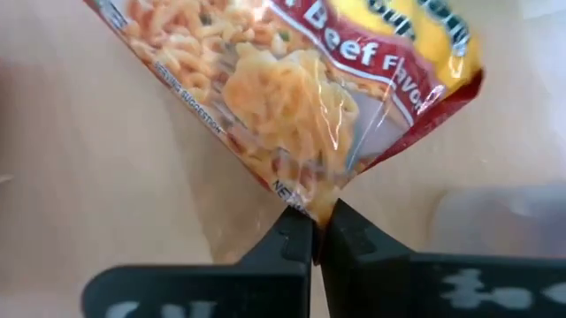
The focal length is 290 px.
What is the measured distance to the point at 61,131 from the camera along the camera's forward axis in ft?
0.41

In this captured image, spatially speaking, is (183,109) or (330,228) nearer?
(330,228)

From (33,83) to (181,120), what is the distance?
6.4cm

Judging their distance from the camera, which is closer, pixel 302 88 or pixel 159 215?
pixel 302 88

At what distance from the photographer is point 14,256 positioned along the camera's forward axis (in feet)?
0.40

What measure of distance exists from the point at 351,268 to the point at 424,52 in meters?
0.07

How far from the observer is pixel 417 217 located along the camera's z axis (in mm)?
145

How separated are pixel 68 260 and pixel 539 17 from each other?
26.3cm

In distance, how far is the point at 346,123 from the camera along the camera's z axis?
8.5cm

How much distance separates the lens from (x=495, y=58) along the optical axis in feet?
0.49

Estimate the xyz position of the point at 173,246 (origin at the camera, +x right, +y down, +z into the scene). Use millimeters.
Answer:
(-50, 40, 130)

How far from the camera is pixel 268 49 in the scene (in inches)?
3.41

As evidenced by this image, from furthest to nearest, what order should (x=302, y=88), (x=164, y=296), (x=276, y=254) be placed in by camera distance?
(x=302, y=88) → (x=276, y=254) → (x=164, y=296)

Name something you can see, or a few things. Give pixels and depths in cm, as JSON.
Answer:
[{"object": "red beef noodle pack", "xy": [301, 105], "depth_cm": 8.4}]

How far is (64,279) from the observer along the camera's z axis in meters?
0.12

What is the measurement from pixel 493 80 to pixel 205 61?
0.491 ft

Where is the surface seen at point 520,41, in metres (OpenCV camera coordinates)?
(0.127, -0.063, 0.152)

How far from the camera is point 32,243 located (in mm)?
122
